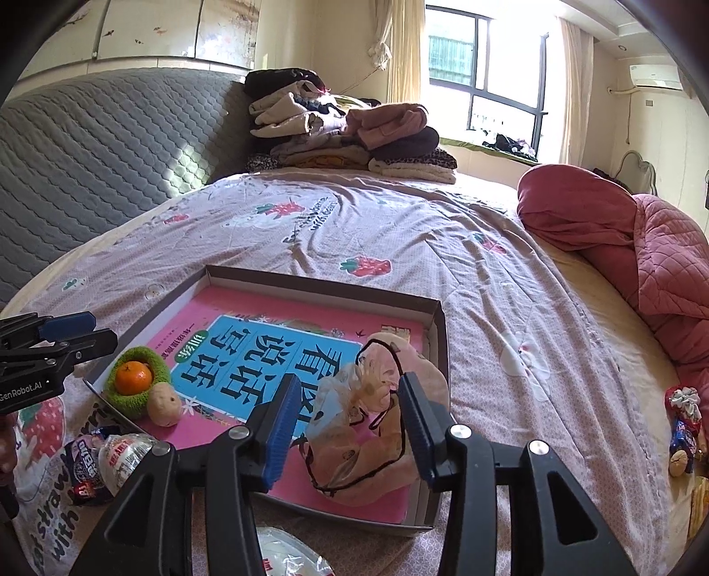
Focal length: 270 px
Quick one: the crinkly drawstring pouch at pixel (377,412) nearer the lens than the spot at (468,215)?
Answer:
yes
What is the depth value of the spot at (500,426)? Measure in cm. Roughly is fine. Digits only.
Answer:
19
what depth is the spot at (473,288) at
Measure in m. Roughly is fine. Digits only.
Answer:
0.36
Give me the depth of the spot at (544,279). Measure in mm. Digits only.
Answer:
378
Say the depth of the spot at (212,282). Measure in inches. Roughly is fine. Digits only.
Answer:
13
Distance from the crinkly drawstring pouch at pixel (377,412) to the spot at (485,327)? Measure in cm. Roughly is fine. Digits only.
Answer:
19
